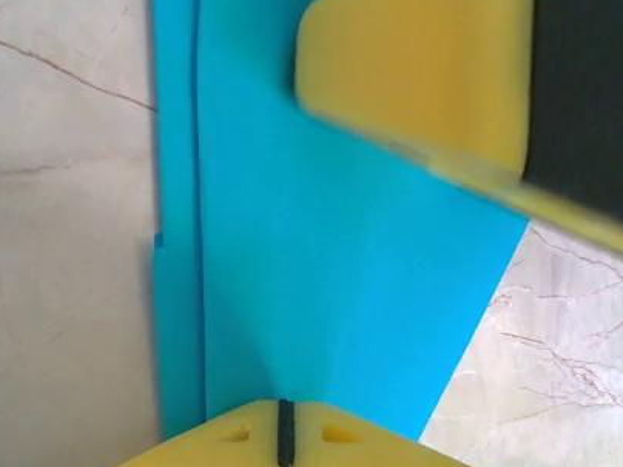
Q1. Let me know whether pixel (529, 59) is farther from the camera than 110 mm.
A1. Nope.

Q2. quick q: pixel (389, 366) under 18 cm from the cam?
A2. Yep.

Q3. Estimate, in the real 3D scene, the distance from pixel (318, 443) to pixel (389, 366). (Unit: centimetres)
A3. Estimated: 3.6 cm.

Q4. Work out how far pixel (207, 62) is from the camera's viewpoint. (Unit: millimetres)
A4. Pixel (207, 62) sits about 83 mm away.

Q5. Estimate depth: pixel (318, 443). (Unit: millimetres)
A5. The camera is 77 mm from pixel (318, 443).

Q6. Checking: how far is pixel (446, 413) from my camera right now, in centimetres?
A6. That's 12.5 cm.

